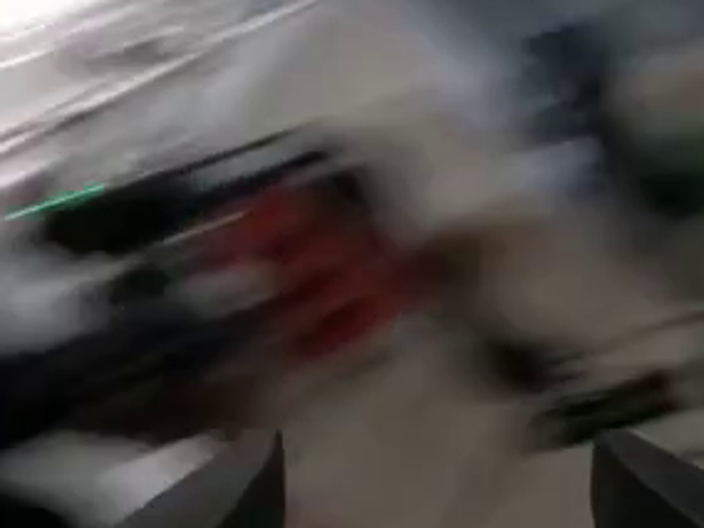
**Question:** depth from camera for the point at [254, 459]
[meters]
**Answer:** 0.090 meters

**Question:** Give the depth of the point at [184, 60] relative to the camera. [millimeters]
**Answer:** 4534 millimeters

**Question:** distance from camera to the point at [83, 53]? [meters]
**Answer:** 4.586 meters

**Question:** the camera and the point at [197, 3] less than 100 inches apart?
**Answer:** No

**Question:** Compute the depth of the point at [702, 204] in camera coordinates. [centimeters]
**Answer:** 71.9 centimeters

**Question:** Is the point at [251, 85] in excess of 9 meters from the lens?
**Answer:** No

